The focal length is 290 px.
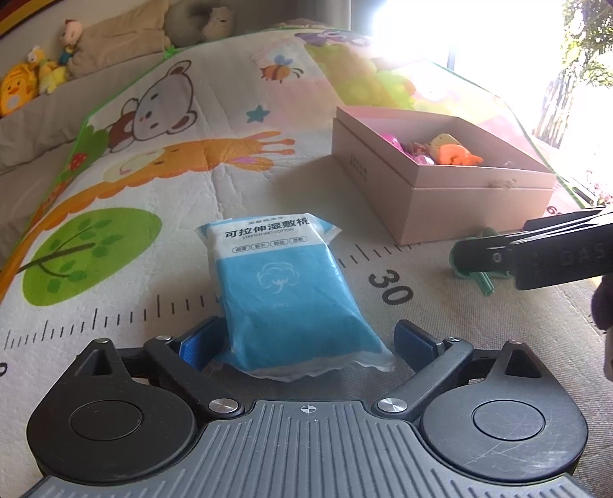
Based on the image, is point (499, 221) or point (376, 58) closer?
point (499, 221)

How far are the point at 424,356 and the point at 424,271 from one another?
10.3 cm

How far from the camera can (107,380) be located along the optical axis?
2.38 inches

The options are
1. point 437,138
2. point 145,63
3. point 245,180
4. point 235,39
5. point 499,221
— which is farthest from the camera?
point 145,63

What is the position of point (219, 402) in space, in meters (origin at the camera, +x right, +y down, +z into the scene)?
(-0.022, 0.037, 0.062)

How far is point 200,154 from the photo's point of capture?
1.213 ft

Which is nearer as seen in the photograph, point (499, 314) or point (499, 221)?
point (499, 314)

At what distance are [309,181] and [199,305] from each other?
0.182m

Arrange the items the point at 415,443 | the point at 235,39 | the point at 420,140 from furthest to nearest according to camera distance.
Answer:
the point at 235,39
the point at 420,140
the point at 415,443

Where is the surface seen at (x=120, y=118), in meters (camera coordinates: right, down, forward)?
(-0.454, -0.329, 0.529)

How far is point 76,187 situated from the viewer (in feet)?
1.041

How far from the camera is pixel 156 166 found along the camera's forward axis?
1.106ft

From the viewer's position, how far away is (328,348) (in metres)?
0.115

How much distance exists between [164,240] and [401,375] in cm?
20.1

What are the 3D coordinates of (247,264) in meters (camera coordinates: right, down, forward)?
(-0.027, 0.005, 0.129)

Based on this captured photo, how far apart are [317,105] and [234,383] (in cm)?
48.1

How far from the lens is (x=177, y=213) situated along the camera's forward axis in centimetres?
24.7

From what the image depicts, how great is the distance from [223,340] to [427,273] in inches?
5.74

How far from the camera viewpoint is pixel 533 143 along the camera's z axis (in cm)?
37.9

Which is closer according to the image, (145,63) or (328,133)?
(328,133)

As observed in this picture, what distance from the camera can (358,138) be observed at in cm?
26.1

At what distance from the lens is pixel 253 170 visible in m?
0.315

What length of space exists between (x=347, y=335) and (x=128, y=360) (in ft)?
0.286
